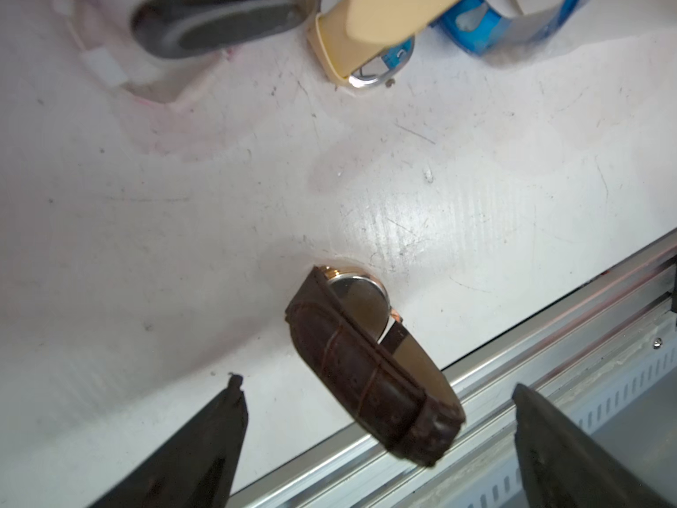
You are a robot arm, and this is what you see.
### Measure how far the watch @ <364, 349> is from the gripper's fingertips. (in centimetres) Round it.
2 cm

